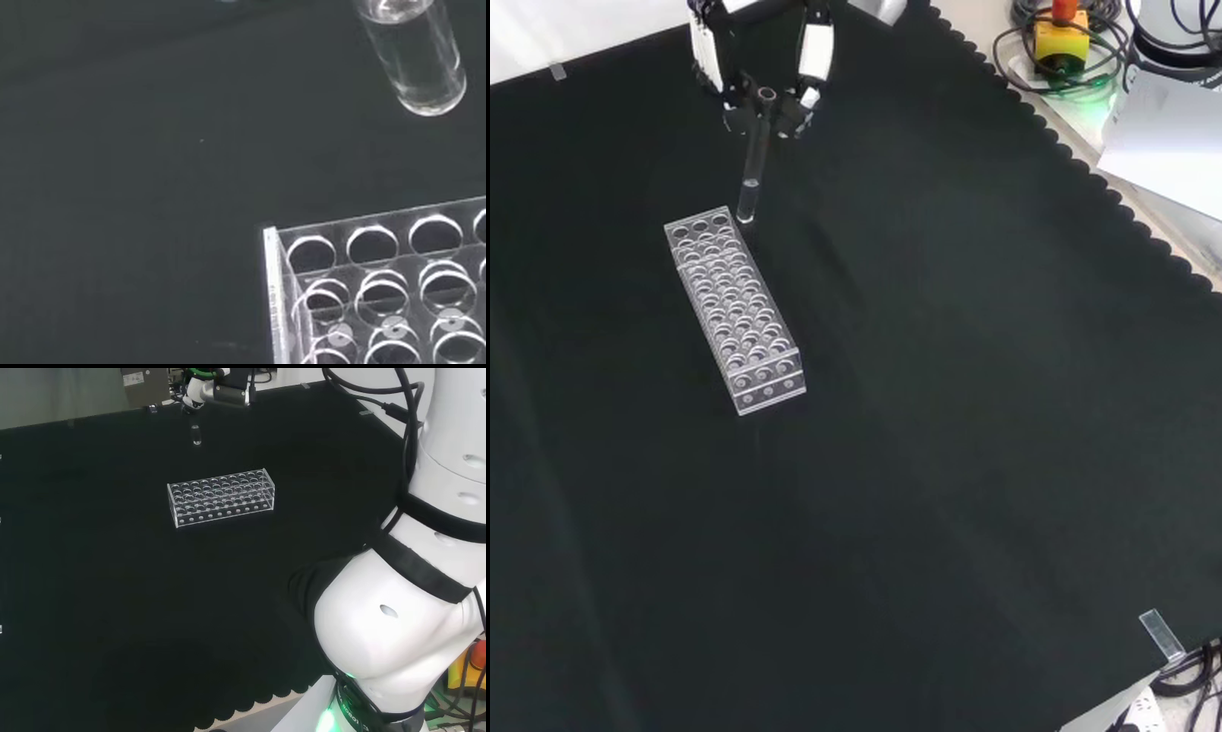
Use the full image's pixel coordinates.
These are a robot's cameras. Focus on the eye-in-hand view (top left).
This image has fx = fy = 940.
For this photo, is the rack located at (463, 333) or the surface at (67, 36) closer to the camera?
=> Pretty sure it's the rack located at (463, 333).
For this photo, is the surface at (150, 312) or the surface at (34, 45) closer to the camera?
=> Pretty sure it's the surface at (150, 312).
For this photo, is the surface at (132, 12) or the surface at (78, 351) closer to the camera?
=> Pretty sure it's the surface at (78, 351).
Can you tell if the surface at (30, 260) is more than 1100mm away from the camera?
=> No.
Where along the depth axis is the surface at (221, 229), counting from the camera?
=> 481mm from the camera.
